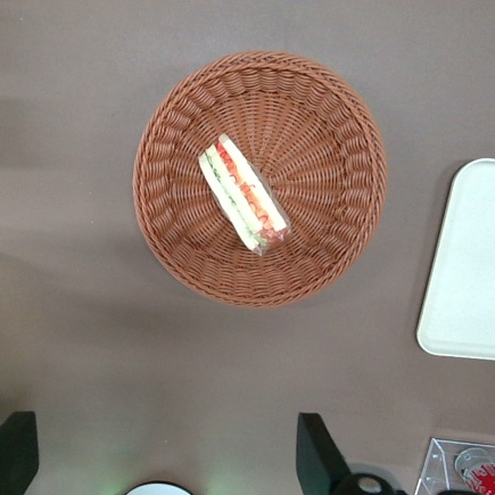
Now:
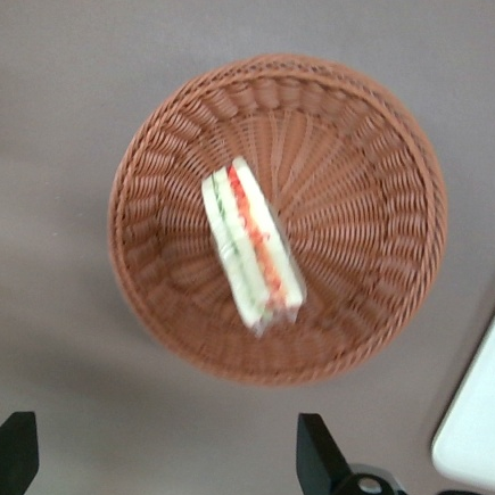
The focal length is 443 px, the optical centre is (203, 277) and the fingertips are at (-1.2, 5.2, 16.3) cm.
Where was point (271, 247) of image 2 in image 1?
[257, 192]
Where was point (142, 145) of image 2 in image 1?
[150, 138]
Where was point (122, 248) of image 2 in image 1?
[148, 219]
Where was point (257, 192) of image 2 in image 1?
[240, 156]
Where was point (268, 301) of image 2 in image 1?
[262, 230]
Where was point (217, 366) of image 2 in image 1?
[235, 298]
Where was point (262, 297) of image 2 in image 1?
[257, 228]
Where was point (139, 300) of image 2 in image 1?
[167, 258]
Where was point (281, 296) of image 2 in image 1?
[270, 225]
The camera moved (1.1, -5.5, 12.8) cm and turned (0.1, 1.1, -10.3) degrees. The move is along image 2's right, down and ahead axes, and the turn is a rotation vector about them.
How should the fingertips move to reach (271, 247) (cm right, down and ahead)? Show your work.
Same point in image 1: (257, 192)
Lens distortion: small
Corrected for the turn = (257, 192) rotated by (-0.1, -1.1, 10.3) degrees = (263, 203)
Parallax in y = 203 - 247 = -44 px
Pixels from centre = 203 - 277 = -74 px
Depth = (focal length · move down - pixels from centre · move ahead) / parallax = (443 · (-5.5) - (-74) · 12.8) / (-44) = (-2436.5 - (-947.2)) / (-44) = -1489.3 / (-44) = 33.8 cm
Right of the camera = (x - centre x) · depth / focal length = (271 - 203) · 33.8 / 443 = 5.2 cm
Down from the camera = (y - centre y) · depth / focal length = (247 - 277) · 33.8 / 443 = -2.3 cm
From the fingertips = (right, down, depth) - fingertips = (5.2, -2.3, 33.8) - (-1.2, 5.2, 16.3) = (6.4, -7.5, 17.5) cm
Would closing now pinch that exact spot? no
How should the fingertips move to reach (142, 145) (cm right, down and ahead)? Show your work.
Same point in image 1: (150, 138)
Lens distortion: small
Corrected for the turn = (150, 138) rotated by (-0.1, -1.1, 10.3) degrees = (167, 131)
Parallax in x = 167 - 142 = 25 px
Pixels from centre = 167 - 203 = -36 px
Depth = (focal length · move right - pixels from centre · move ahead) / parallax = (443 · 1.1 - (-36) · 12.8) / 25 = (487.3 - (-460.8)) / 25 = 948.1 / 25 = 37.9 cm
Right of the camera = (x - centre x) · depth / focal length = (142 - 203) · 37.9 / 443 = -5.2 cm
Down from the camera = (y - centre y) · depth / focal length = (145 - 277) · 37.9 / 443 = -11.3 cm
From the fingertips = (right, down, depth) - fingertips = (-5.2, -11.3, 37.9) - (-1.2, 5.2, 16.3) = (-4.0, -16.5, 21.6) cm
Would closing now pinch that exact spot? no
